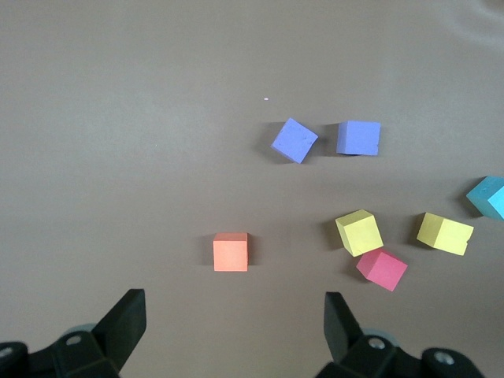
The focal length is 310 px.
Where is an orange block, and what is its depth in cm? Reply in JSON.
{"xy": [231, 253], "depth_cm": 57.1}
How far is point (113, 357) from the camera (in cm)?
12.0
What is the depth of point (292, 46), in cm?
58.0
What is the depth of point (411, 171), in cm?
61.3
